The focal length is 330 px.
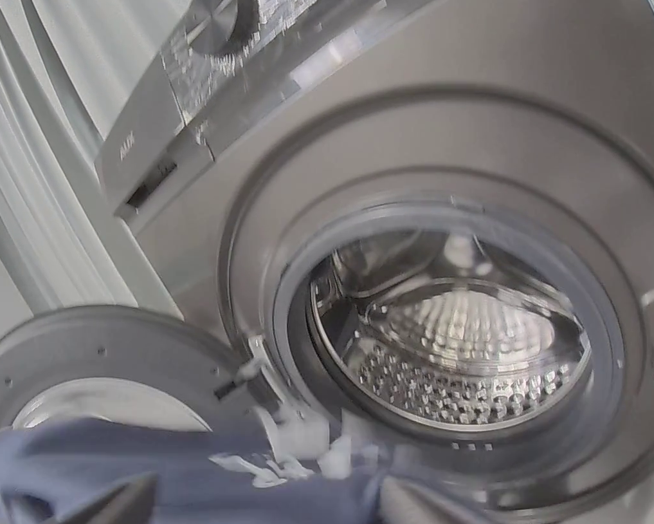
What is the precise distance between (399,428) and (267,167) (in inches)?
13.98

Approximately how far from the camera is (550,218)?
19.5 centimetres

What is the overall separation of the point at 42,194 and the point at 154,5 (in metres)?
1.07

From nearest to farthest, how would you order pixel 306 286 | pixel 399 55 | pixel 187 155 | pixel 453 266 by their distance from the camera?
pixel 399 55 < pixel 187 155 < pixel 306 286 < pixel 453 266

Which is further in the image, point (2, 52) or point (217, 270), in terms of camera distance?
point (2, 52)

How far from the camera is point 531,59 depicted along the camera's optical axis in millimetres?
155

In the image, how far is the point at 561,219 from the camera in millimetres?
192

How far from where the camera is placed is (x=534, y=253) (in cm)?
20.2

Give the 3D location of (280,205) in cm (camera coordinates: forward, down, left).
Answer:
(28.5, -4.9, 3.9)

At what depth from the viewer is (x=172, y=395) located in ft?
1.08

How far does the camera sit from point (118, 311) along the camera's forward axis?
31.9cm

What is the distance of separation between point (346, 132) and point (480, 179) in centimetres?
9.3

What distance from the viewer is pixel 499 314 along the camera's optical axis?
53.2 centimetres

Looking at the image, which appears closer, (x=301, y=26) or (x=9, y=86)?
(x=301, y=26)

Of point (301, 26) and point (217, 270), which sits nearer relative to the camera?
point (301, 26)

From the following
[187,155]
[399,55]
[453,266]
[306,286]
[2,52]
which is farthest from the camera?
[2,52]

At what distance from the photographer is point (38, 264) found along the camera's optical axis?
67.77 inches

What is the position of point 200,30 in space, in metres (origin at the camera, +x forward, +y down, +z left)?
(0.210, -0.173, 0.084)

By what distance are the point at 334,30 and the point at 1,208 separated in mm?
2797

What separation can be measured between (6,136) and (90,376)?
1.86m

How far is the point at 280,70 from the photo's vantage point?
0.21 m

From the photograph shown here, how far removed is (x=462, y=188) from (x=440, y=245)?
33.1cm

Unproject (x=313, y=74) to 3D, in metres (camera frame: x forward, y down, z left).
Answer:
(0.208, -0.123, 0.005)
